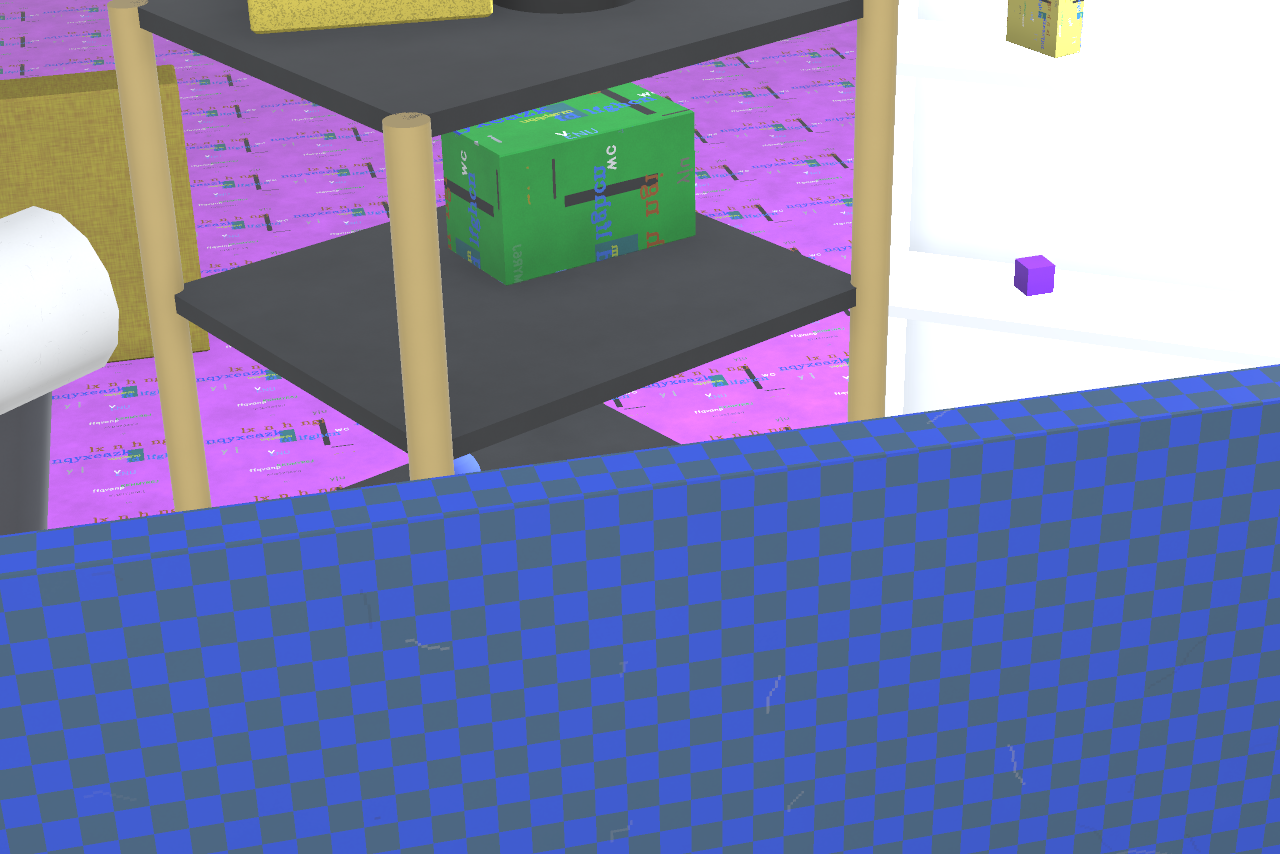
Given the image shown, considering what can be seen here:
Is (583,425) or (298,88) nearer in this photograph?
(298,88)

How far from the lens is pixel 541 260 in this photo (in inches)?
45.14

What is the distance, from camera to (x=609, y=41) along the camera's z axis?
1.003 m

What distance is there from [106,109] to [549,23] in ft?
7.499

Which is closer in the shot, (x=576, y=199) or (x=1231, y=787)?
(x=1231, y=787)

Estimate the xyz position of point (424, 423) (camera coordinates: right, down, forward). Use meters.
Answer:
(-0.095, -0.002, 0.962)

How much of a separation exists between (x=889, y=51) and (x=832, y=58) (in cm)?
364.7

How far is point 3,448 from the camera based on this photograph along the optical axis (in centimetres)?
76.3

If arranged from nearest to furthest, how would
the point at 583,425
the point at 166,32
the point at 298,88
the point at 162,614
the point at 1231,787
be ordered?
the point at 162,614 < the point at 1231,787 < the point at 298,88 < the point at 166,32 < the point at 583,425

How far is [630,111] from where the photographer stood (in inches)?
45.92

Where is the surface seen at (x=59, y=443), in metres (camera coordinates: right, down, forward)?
(-0.829, 0.024, 3.113)

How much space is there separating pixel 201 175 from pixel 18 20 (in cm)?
122.9

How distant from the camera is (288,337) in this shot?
3.572ft

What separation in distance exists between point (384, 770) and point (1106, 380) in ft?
7.741

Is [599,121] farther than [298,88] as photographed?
Yes

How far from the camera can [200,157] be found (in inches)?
164.59

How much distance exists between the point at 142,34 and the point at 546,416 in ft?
0.929

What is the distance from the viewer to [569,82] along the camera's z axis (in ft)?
3.146

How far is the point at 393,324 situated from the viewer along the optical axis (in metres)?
1.100

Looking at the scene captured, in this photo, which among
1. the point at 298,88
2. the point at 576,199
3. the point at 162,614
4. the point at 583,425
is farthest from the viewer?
the point at 583,425

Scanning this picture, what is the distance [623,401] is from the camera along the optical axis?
3.196 m

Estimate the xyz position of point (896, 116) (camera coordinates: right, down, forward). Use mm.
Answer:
(315, -381, 2674)
